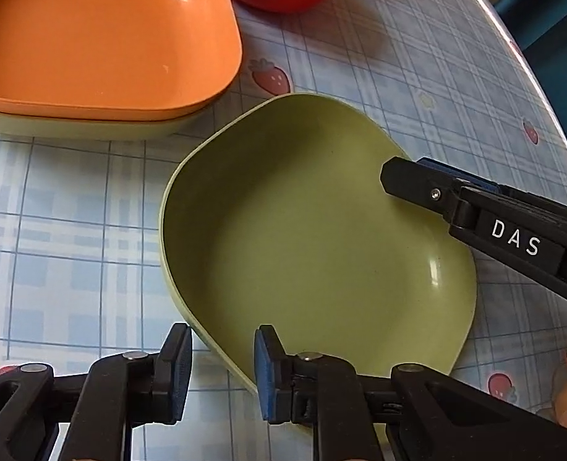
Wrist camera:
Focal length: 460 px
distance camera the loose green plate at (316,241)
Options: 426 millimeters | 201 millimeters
201 millimeters

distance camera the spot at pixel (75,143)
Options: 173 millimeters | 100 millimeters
173 millimeters

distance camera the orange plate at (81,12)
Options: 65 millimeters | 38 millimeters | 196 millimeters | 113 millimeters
196 millimeters

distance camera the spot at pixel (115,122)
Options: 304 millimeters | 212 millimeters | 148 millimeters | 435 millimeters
148 millimeters

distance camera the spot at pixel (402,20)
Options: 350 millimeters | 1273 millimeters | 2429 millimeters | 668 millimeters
350 millimeters

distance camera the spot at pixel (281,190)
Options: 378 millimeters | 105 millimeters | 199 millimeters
199 millimeters

